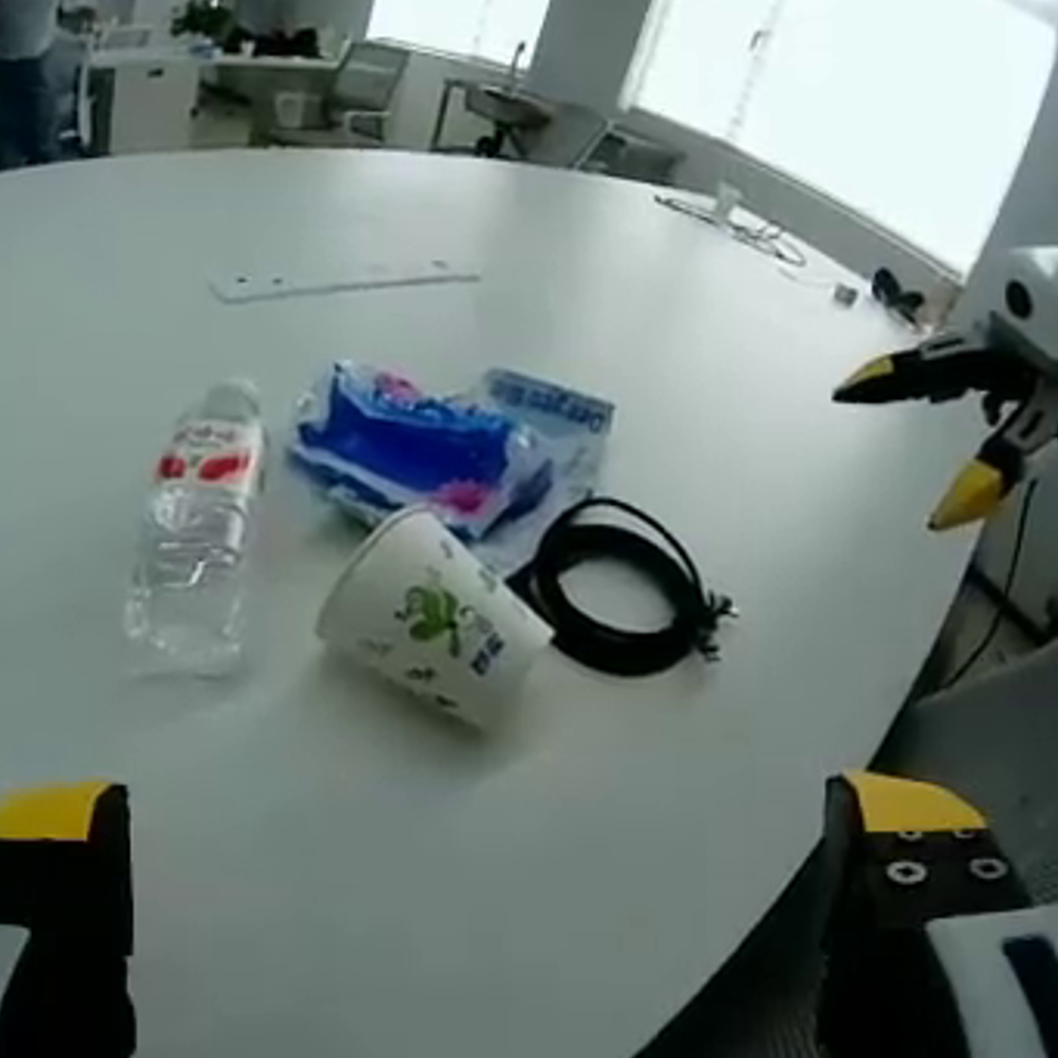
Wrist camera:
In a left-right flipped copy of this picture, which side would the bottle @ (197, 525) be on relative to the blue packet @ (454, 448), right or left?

Right

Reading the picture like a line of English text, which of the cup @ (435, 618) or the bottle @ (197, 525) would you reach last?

The cup

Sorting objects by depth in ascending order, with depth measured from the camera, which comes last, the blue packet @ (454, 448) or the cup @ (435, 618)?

The blue packet

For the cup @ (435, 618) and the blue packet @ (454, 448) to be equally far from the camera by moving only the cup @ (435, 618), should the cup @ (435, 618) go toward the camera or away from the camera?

Away from the camera

